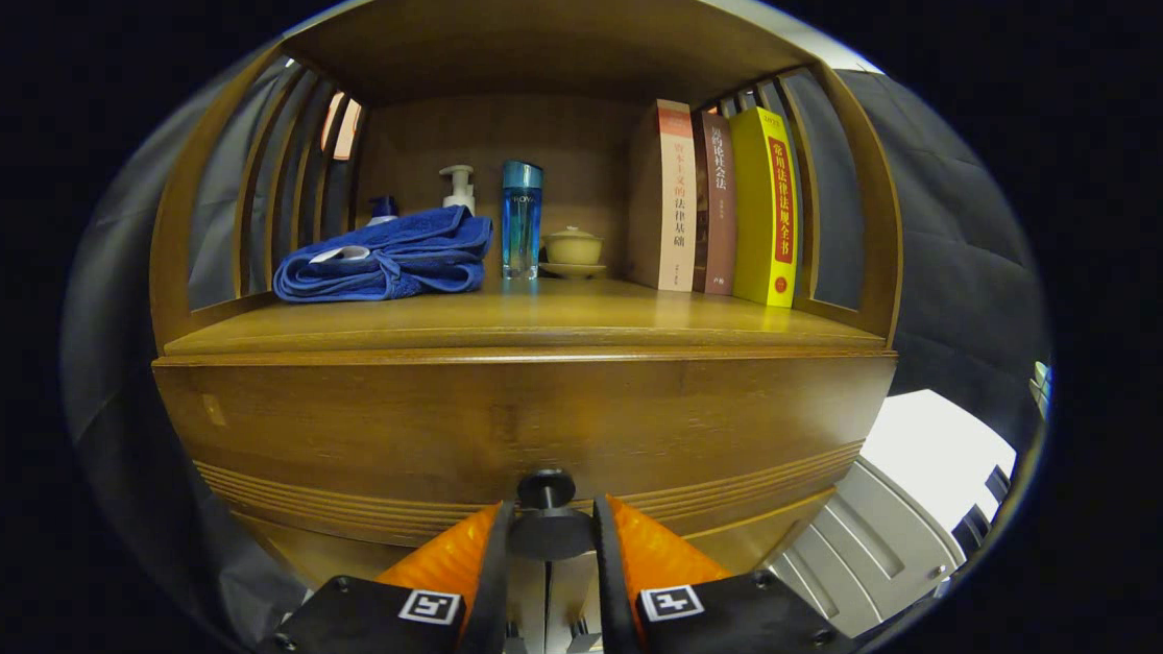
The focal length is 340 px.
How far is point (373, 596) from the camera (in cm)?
6.1
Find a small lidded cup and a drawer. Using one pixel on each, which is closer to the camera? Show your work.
Small lidded cup: pixel (573, 245), depth ≈ 40.8 cm
Drawer: pixel (393, 431), depth ≈ 15.0 cm
Compare the depths: 15.0 < 40.8
Closer: drawer
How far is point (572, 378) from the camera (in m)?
0.150
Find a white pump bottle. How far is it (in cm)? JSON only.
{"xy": [459, 188], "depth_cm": 40.4}
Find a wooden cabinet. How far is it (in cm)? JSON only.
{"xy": [518, 421], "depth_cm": 15.4}
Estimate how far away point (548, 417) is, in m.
0.155
